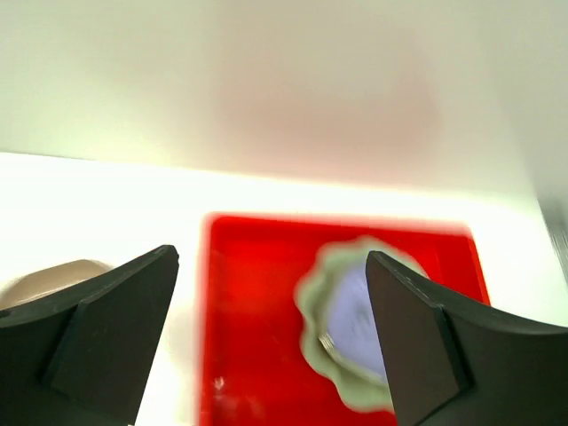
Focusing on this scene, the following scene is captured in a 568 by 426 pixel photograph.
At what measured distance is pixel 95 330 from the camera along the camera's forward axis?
0.09m

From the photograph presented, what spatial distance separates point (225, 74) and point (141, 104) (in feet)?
0.38

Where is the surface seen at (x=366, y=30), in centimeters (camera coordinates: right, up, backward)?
(7.7, 17.3, -32.2)

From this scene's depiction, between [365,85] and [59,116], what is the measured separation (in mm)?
370

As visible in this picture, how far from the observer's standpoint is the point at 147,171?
543 mm

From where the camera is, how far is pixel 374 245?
0.54 m

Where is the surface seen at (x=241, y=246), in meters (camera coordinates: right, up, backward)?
(-0.064, -0.046, -0.530)

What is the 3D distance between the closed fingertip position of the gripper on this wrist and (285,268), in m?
0.40

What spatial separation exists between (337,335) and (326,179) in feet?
0.85

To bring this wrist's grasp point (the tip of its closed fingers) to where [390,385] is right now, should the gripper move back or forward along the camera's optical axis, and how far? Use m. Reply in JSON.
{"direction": "back", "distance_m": 0.036}

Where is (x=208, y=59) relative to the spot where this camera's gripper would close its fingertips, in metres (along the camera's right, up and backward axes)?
(-0.070, 0.174, -0.200)

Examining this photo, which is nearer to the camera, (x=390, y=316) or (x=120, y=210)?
(x=390, y=316)

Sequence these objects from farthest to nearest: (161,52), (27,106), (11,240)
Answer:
(11,240)
(27,106)
(161,52)

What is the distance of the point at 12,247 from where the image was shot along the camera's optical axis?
1.483ft

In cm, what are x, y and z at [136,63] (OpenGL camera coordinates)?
(-15.0, 15.5, -35.1)

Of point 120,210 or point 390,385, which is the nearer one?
point 390,385

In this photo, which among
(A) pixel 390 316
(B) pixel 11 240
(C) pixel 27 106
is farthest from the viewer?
(B) pixel 11 240

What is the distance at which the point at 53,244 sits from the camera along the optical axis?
1.531 ft

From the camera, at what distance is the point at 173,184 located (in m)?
0.55

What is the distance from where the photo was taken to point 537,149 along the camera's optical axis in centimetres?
52.4

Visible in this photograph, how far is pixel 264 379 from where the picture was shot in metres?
0.47

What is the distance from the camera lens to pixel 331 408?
1.584ft

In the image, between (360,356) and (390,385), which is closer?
(390,385)

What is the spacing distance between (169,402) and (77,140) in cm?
36.7

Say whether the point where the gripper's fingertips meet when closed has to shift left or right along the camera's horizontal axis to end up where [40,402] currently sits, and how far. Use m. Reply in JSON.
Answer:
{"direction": "left", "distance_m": 0.044}

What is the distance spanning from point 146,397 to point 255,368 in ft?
0.46
